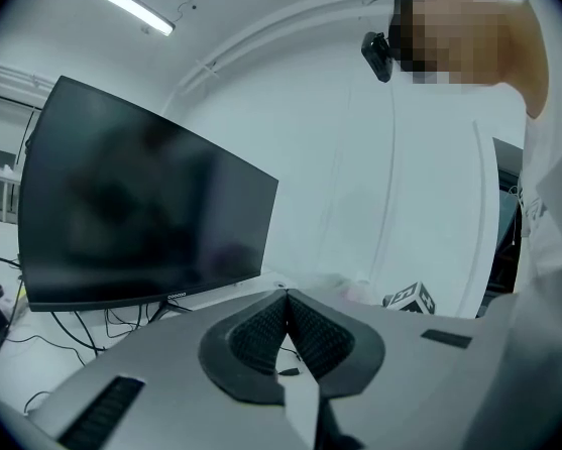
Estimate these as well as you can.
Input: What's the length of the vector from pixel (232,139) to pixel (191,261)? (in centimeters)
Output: 142.0 cm
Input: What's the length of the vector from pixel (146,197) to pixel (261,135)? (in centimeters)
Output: 116.4 cm
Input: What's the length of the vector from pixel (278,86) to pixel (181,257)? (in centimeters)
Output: 160.8 cm
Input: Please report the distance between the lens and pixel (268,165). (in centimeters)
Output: 107.9 cm
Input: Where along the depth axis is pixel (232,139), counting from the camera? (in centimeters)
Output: 135.6 cm
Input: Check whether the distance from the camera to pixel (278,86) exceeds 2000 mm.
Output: no
